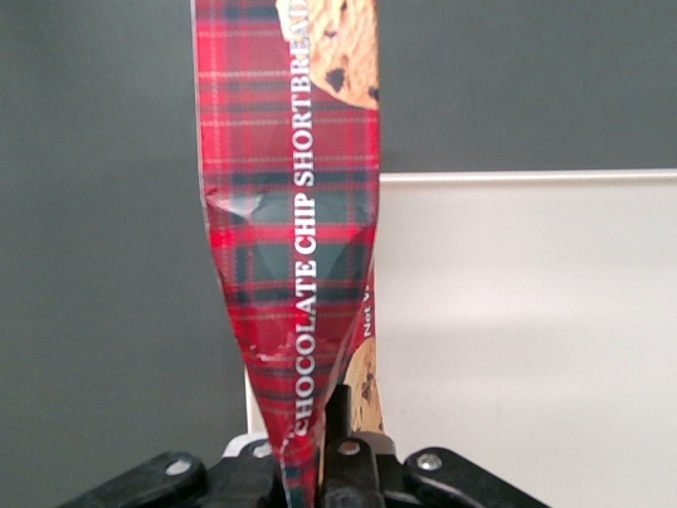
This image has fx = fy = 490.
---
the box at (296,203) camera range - 11 centimetres
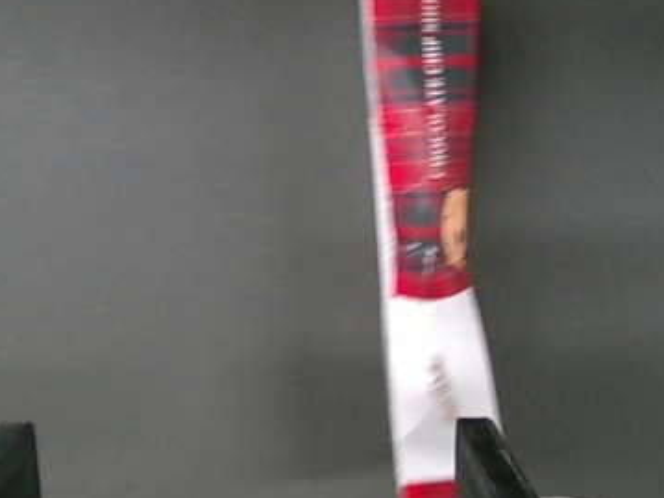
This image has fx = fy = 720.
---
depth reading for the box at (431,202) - 27 centimetres
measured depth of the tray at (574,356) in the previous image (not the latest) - 30 centimetres
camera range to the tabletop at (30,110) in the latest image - 35 centimetres
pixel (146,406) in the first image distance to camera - 30 centimetres
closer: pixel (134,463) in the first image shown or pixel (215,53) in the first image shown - Pixel (215,53) in the first image shown
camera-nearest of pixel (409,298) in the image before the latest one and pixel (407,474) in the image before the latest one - Pixel (407,474) in the image before the latest one
